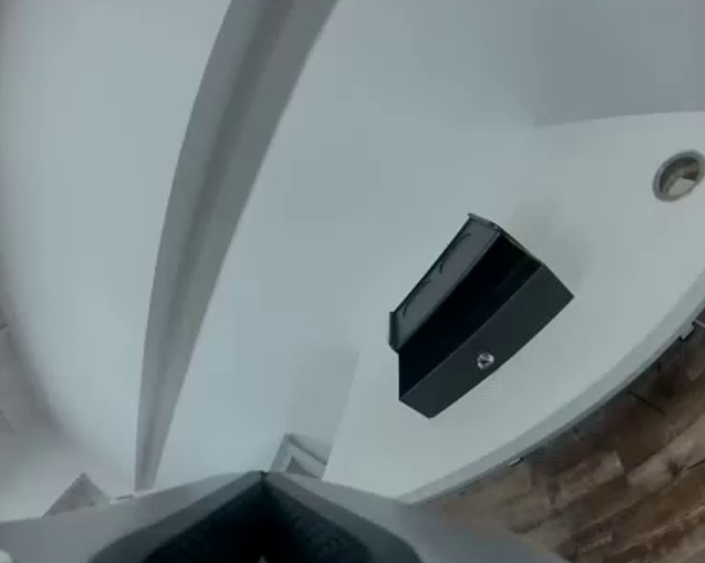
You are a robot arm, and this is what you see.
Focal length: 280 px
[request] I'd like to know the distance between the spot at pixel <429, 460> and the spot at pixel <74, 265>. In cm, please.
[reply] 134.6 centimeters or so.
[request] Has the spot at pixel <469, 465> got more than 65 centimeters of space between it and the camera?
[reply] no
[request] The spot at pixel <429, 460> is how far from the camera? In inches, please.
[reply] Looks like 12.5 inches.
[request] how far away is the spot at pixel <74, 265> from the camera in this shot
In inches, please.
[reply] Depth: 32.1 inches.
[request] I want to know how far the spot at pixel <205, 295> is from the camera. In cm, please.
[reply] Somewhere near 92.5 centimeters.
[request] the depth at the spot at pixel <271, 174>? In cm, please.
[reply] Close to 76.0 centimeters.
